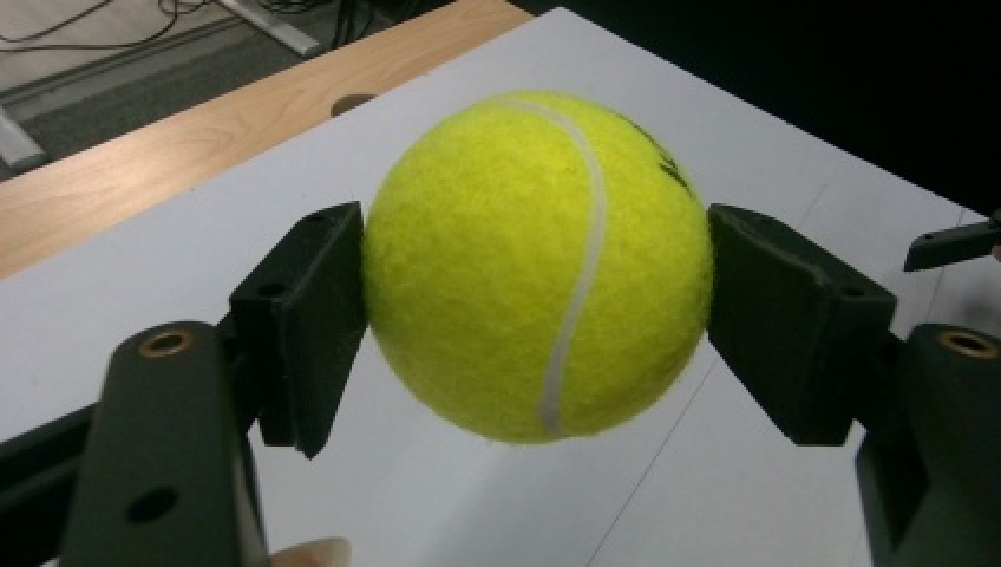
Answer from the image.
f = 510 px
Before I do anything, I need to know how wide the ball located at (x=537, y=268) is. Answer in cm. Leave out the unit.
5.6
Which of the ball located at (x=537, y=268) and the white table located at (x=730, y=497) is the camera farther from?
white table
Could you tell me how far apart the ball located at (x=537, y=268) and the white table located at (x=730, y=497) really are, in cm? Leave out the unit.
22.5
